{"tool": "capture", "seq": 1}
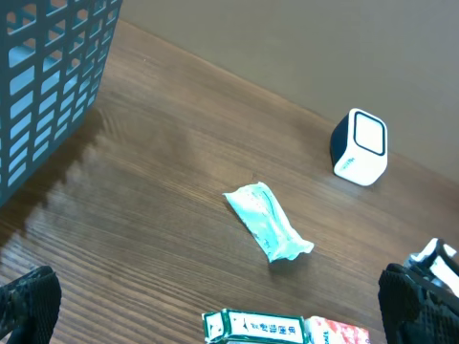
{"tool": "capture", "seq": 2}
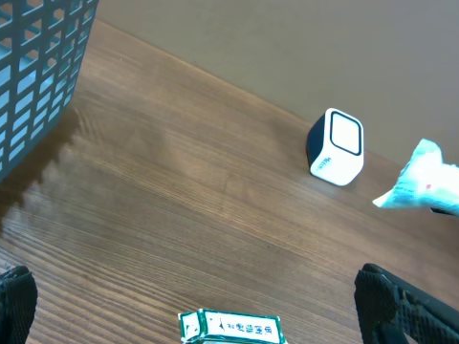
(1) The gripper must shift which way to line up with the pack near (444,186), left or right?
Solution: Right
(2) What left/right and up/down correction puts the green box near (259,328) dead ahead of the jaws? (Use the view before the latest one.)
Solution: Right by 1.5 inches, down by 8.0 inches
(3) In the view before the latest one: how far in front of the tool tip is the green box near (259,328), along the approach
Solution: 5.4 inches
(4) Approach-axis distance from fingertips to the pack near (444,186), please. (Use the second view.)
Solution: 7.0 inches
